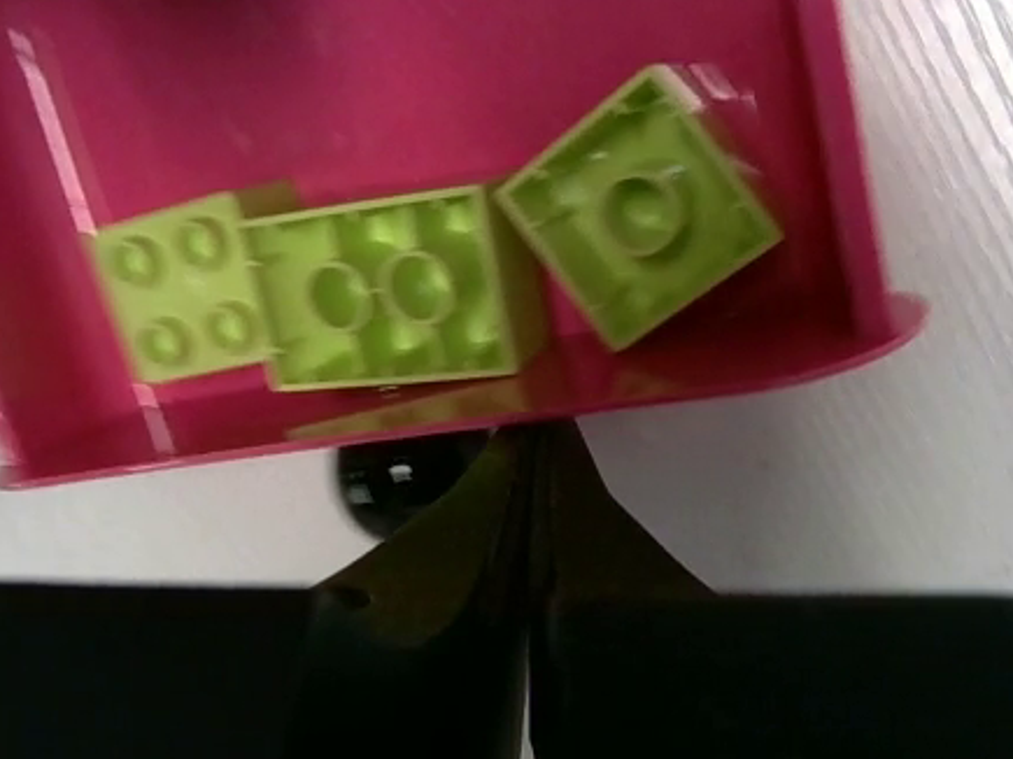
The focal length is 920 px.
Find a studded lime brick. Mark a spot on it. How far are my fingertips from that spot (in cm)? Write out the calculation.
Where the fingertips would meet: at (541, 434), depth ≈ 14.9 cm
Studded lime brick: at (639, 213), depth ≈ 13.8 cm
Ahead = object depth - fingertip depth = 13.8 - 14.9 = -1.1 cm
Right of the fingertips ≈ 1.5 cm
Down from the fingertips ≈ -3.5 cm
Distance = sqrt(ahead^2 + right^2 + down^2) = sqrt((-1.1)^2 + 1.5^2 + (-3.5)^2) = 4.0 cm
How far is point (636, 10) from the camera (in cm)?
15.2
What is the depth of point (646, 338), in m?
0.154
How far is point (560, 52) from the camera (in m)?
0.157
